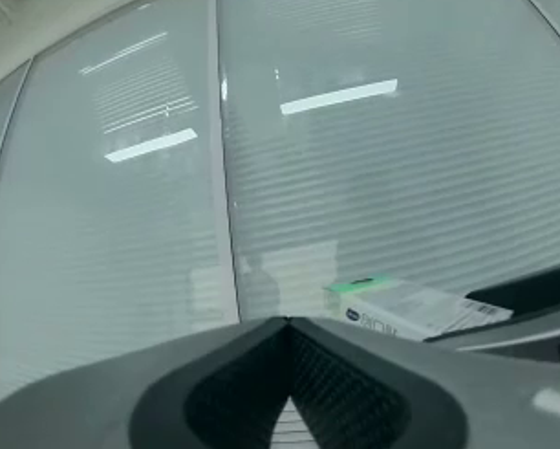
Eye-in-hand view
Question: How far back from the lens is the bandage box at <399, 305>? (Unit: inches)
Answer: The depth is 7.4 in.

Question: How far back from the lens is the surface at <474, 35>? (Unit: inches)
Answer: The depth is 21.3 in.

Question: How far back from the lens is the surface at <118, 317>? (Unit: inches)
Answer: The depth is 23.1 in.

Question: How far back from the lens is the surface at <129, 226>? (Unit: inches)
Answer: The depth is 24.7 in.

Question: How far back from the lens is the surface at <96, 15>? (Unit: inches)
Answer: The depth is 34.3 in.

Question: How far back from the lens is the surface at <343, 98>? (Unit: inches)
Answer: The depth is 23.0 in.

